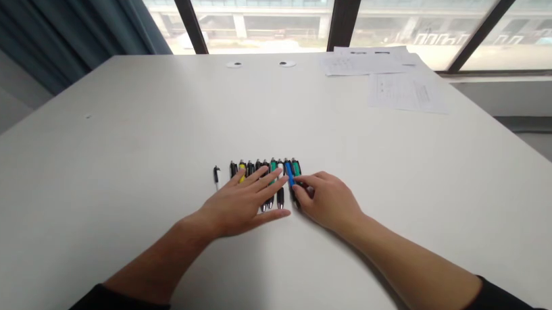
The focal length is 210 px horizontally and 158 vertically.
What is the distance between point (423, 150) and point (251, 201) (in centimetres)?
39.9

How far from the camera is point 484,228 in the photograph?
0.315 metres

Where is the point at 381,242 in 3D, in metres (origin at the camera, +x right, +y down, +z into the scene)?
(0.134, 0.148, 0.253)

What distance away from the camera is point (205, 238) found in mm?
283

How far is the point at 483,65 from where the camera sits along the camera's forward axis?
4.934ft

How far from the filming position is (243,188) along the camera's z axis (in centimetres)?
35.2

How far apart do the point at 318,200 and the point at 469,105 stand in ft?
1.994

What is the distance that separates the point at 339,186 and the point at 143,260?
0.277 meters

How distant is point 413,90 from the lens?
0.651 metres

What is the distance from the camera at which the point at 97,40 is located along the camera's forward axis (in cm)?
109.5

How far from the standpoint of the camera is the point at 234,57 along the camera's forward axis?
876mm

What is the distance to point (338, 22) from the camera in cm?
115.2

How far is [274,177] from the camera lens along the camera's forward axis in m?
0.386

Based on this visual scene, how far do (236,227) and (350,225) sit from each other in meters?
0.159

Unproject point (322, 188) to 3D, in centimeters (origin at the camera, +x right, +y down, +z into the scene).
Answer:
(6.9, 6.7, 30.7)

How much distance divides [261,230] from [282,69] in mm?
758

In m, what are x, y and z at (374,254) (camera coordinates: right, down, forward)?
(0.125, 0.168, 0.252)
